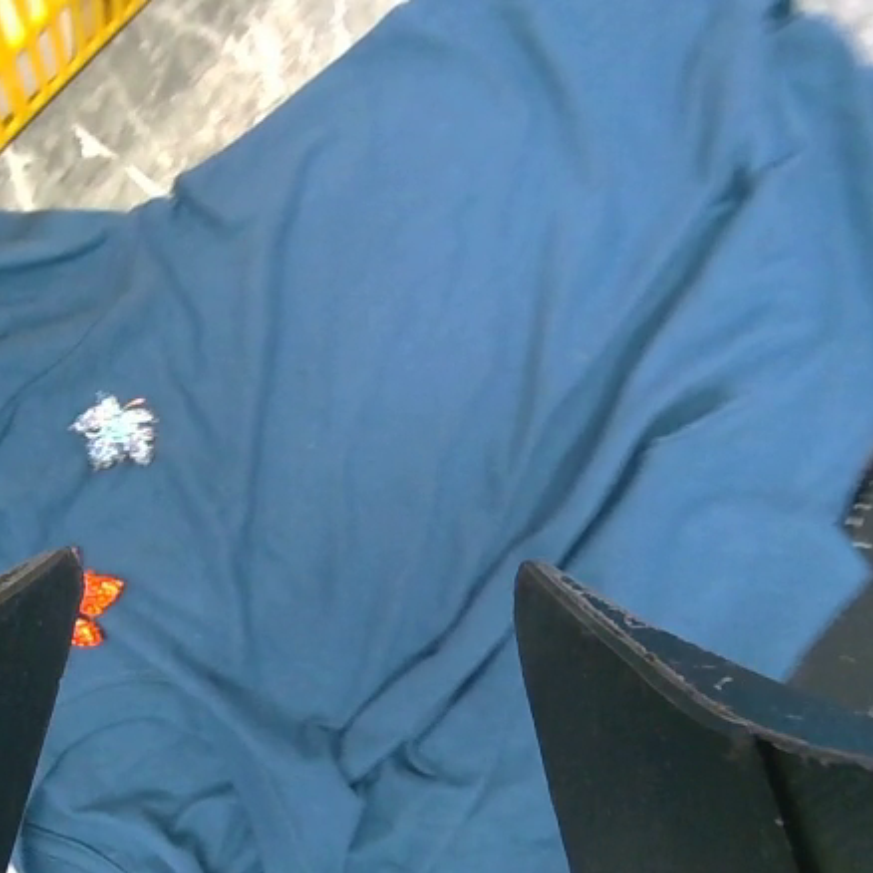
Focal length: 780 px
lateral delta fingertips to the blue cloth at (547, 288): 12.2 centimeters to the right
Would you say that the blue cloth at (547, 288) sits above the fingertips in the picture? yes
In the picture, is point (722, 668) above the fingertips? no
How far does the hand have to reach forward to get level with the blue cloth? ~26.8 centimeters
